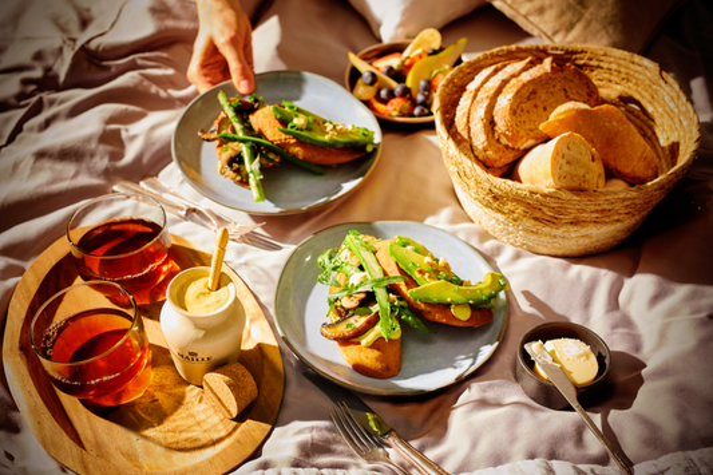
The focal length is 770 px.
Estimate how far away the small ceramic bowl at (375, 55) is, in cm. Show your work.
Opposite edges: (349, 57), (433, 121)
True size ≈ 14.6 cm
Apparent size = √((433 − 349)² + (121 − 57)²) = 106 px
Depth = focal length × true size ÷ apparent size = 770 × 14.6 ÷ 106 = 106.1 cm
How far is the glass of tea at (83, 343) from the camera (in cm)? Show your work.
Opposite edges: (98, 280), (98, 405)
True size ≈ 10.1 cm
Apparent size = 405 − 280 = 125 px
Depth = focal length × true size ÷ apparent size = 770 × 10.1 ÷ 125 = 62.2 cm
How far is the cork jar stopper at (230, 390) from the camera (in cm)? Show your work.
Opposite edges: (211, 371), (235, 418)
True size ≈ 4.3 cm
Apparent size = √((235 − 211)² + (418 − 371)²) = 53 px
Depth = focal length × true size ÷ apparent size = 770 × 4.3 ÷ 53 = 62.5 cm
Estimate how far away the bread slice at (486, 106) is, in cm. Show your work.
Opposite edges: (509, 64), (499, 167)
True size ≈ 10.9 cm
Apparent size = √((509 − 499)² + (167 − 64)²) = 103 px
Depth = focal length × true size ÷ apparent size = 770 × 10.9 ÷ 103 = 81.5 cm
